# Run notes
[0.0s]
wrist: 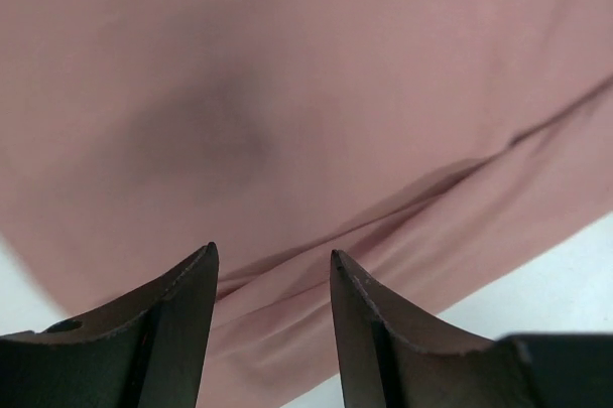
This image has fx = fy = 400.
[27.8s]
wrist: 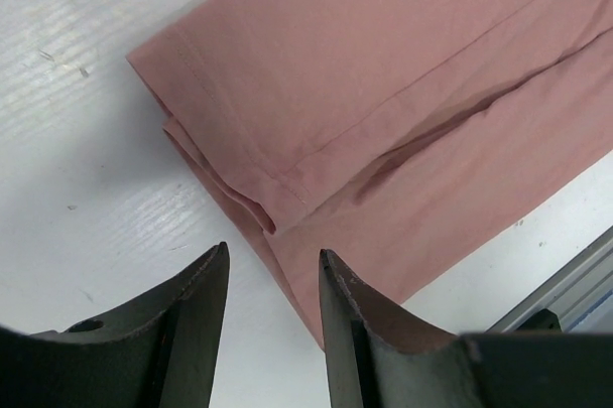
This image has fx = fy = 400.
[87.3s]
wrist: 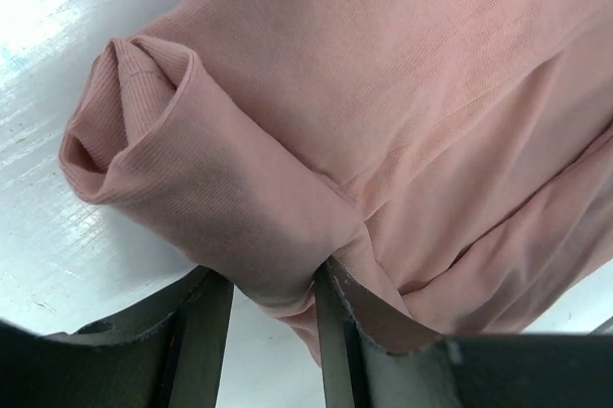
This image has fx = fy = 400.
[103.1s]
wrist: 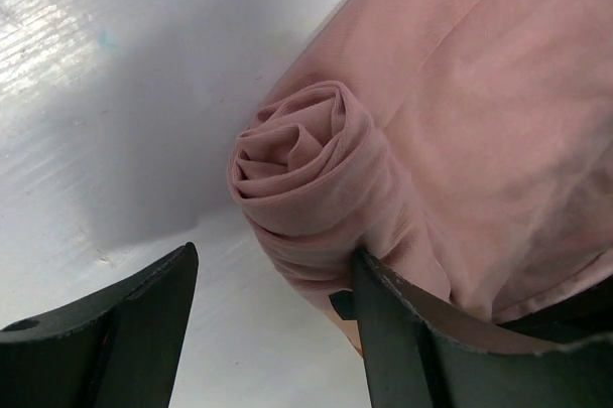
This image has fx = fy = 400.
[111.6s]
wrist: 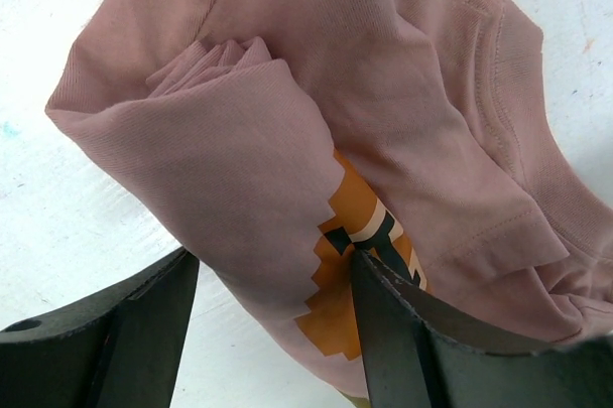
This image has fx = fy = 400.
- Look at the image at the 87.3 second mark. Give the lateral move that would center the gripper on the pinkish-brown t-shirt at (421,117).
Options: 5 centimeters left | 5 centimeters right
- 5 centimeters right
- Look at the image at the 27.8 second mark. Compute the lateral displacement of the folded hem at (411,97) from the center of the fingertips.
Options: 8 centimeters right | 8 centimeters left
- 8 centimeters right
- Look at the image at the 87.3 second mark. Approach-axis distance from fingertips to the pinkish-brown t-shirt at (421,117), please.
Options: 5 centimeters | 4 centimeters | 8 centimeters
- 4 centimeters
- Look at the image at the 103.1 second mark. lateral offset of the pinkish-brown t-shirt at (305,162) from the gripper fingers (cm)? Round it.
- 1 centimeter right.
